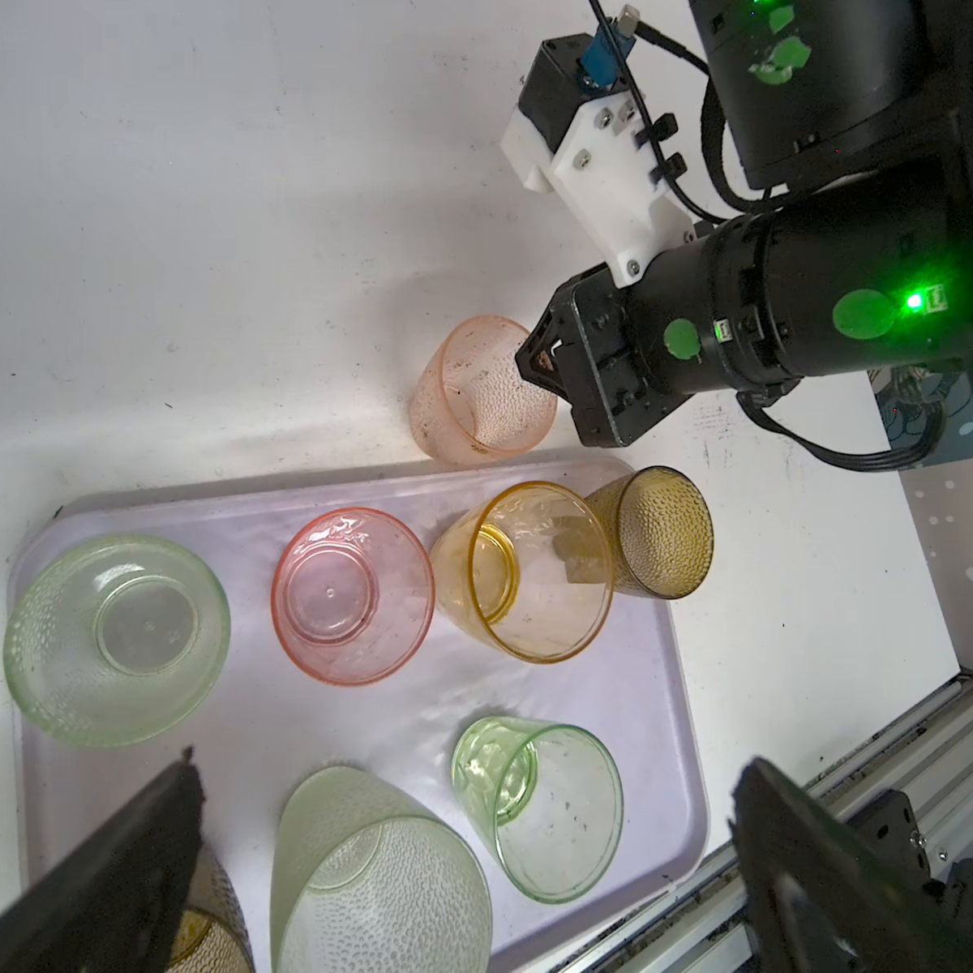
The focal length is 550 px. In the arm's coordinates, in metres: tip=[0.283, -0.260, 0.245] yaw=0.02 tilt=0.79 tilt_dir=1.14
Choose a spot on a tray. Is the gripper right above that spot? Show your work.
Tray: pixel (276, 724)
Spot straight below the gripper: (288, 671)
Offset right in the picture ≈ -0.005 m
Offset up in the picture ≈ -0.026 m
Picture right, in the arm's axes = (cos(yaw), sin(yaw)) = (cos(0.02), sin(0.02)) = (1.000, 0.020)
Picture up, in the arm's axes = (-sin(yaw), cos(yaw)) = (-0.020, 1.000)
Move = offset right × picture right + offset up × picture up = -0.005 × (1.000, 0.020) + (-0.026) × (-0.020, 1.000) = (-0.004, -0.026) m
Goal = tip + move = (0.283, -0.260) + (-0.004, -0.026) = (0.279, -0.286) m
Distance to move = √((-0.004)² + (-0.026)²) = 0.026 m
Lined up (within 0.02 m)? 0.026 ≥ 0.02, so no
